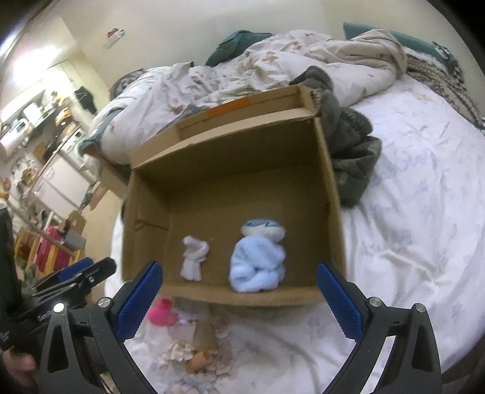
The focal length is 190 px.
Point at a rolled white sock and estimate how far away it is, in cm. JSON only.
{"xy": [194, 258], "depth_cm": 27.6}
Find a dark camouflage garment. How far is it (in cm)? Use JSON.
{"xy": [352, 145], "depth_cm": 23.9}
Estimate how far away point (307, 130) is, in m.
0.192
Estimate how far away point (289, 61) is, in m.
0.355
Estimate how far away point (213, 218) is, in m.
0.306
